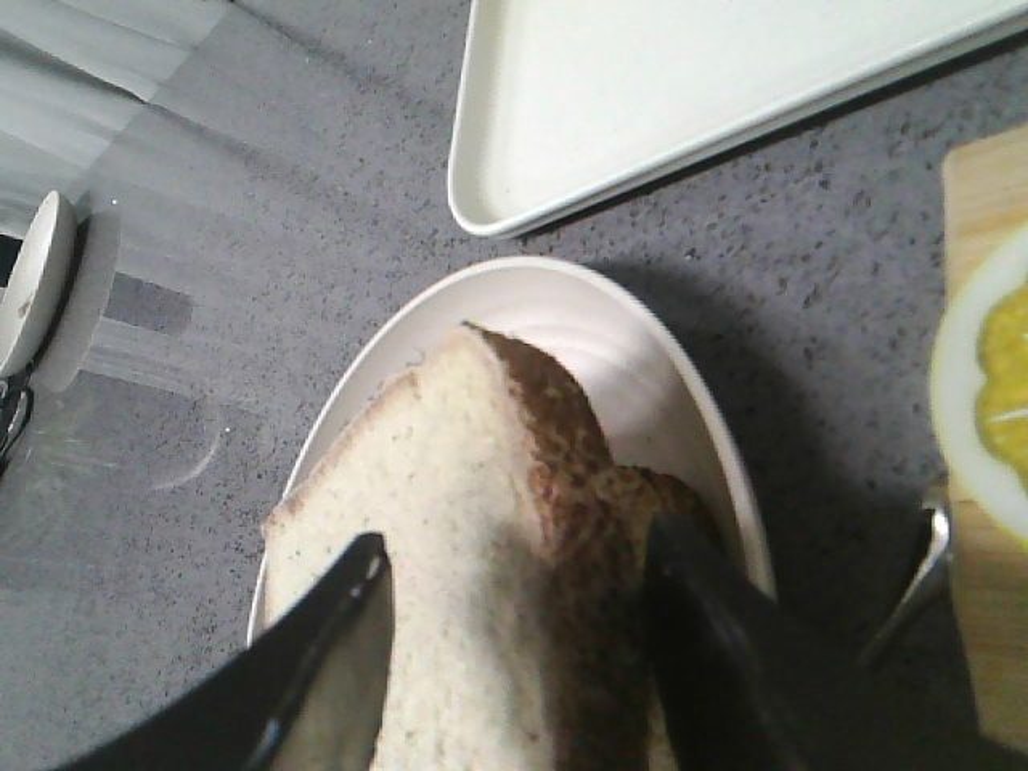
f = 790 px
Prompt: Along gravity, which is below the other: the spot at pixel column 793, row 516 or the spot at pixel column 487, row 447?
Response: The spot at pixel column 793, row 516.

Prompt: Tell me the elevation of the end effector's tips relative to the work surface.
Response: About 0.067 m.

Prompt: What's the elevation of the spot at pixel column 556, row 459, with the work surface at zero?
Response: About 0.068 m.

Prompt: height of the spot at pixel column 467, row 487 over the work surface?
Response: About 0.067 m.

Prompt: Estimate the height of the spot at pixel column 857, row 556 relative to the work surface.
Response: About 0.000 m.

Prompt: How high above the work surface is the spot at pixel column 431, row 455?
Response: About 0.065 m.

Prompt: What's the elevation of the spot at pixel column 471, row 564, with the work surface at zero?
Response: About 0.066 m.

